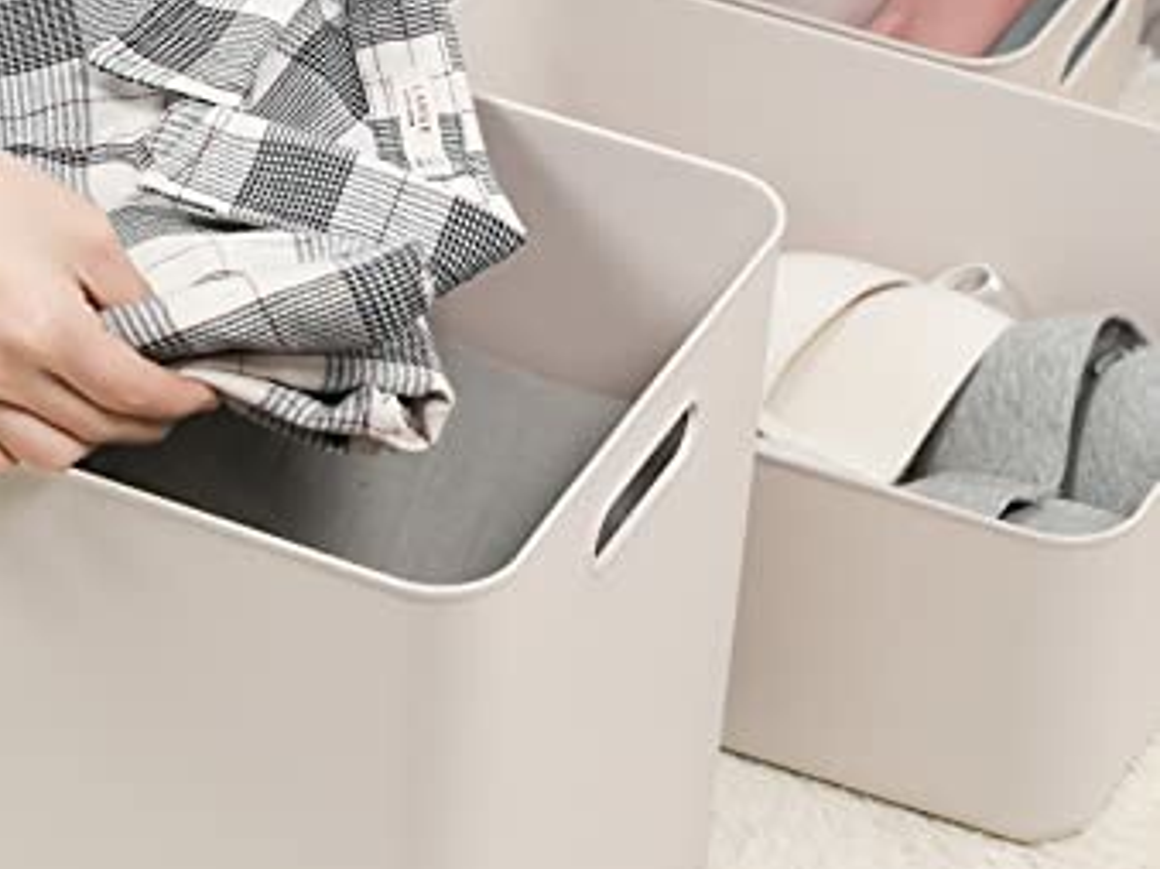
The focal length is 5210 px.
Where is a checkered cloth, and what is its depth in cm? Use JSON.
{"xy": [176, 114], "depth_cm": 184.0}
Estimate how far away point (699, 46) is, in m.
2.259
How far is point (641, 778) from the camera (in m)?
1.970
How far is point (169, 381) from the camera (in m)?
1.754
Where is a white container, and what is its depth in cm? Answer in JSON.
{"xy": [189, 723], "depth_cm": 182.8}
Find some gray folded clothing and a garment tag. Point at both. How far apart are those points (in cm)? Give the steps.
Gray folded clothing: pixel (381, 487), depth ≈ 194.0 cm
Garment tag: pixel (422, 128), depth ≈ 188.5 cm
Difference in the image plane ≈ 13.0 cm
Depth difference = 194.0 − 188.5 = 5.5 cm
Straight-line distance = √(difference in the image plane² + depth difference²) = √(13.0² + 5.5²) = 14.1 cm
